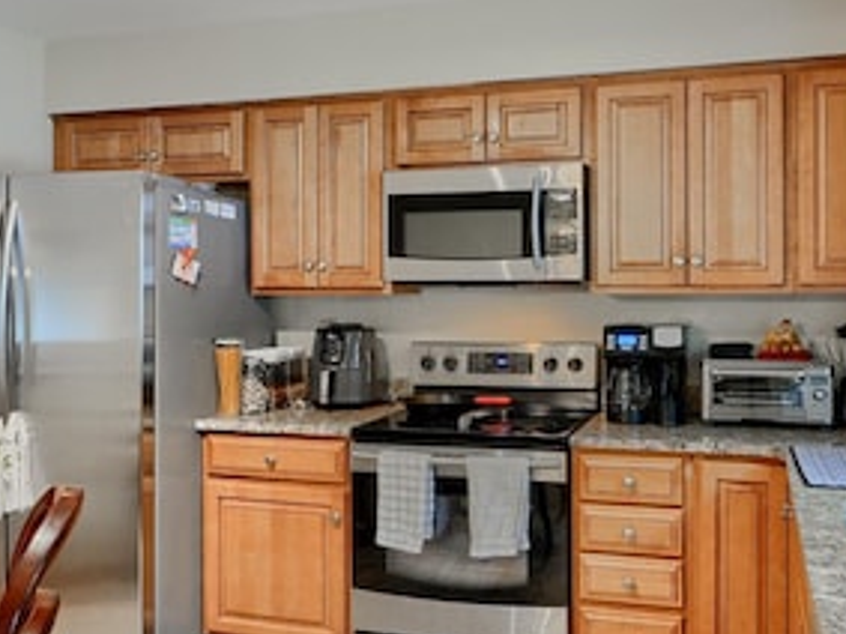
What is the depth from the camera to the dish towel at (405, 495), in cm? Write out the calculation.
Opposite edges: (405, 449), (405, 553)
True span across the view ≈ 33.5 cm
Span in the image = 553 - 449 = 104 px
Focal length ≈ 840 px
Depth = focal length · true span / span in the image = 840 · 33.5 / 104 = 270.6 cm
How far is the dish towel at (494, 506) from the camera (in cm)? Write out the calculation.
Opposite edges: (497, 452), (500, 558)
True span across the view ≈ 33.8 cm
Span in the image = √((500 - 497)² + (558 - 452)²) = 106 px
Depth = focal length · true span / span in the image = 840 · 33.8 / 106 = 267.8 cm
